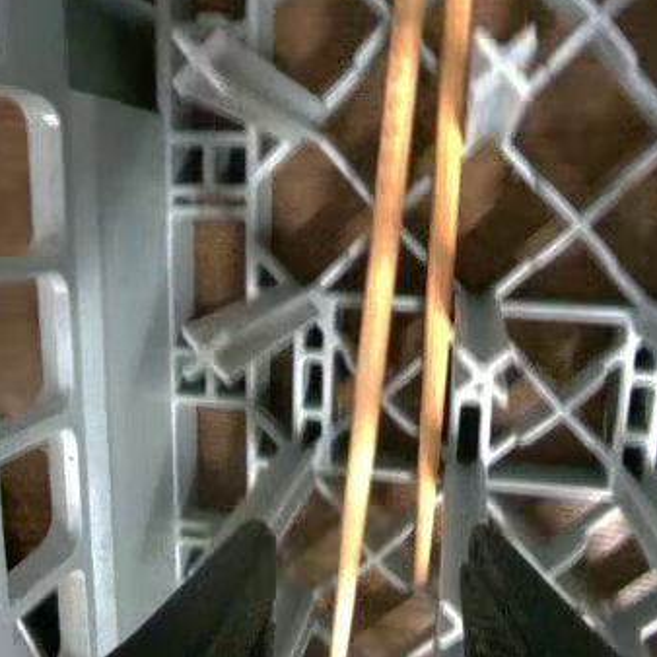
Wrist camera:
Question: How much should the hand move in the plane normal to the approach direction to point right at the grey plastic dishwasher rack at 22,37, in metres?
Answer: Left 0.075 metres, up 0.071 metres

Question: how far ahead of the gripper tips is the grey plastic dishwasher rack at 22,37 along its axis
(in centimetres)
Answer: Roughly 7.8 centimetres

